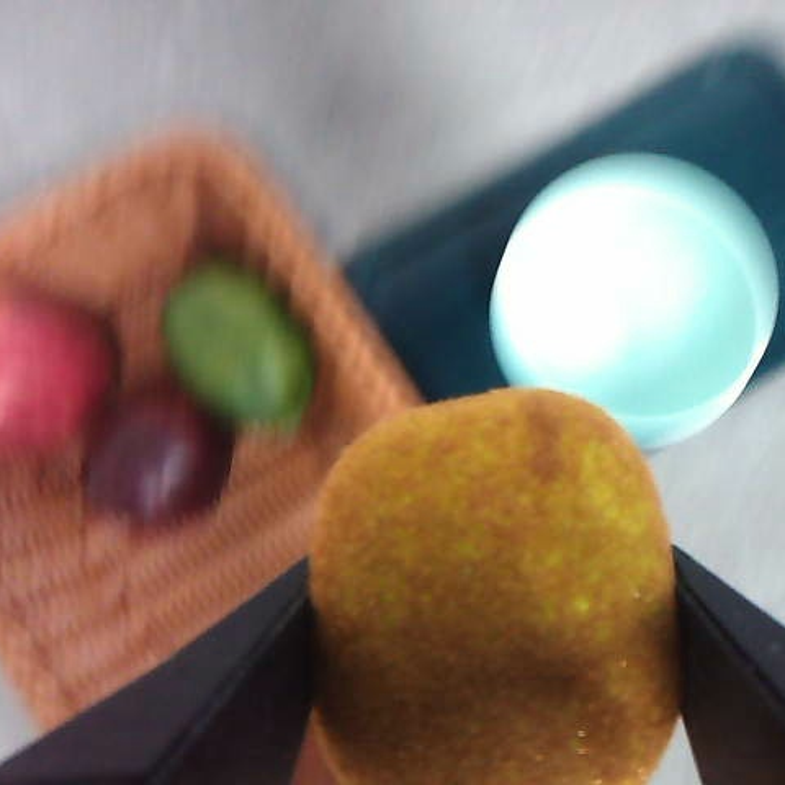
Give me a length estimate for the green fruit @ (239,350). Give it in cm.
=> 7.6 cm
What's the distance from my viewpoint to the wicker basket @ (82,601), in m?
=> 0.332 m
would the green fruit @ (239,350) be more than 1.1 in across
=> yes
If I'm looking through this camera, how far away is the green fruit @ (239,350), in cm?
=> 31.2 cm
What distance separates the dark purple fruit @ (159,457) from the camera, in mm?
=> 303 mm
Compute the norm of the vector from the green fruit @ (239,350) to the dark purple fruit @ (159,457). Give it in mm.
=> 53 mm
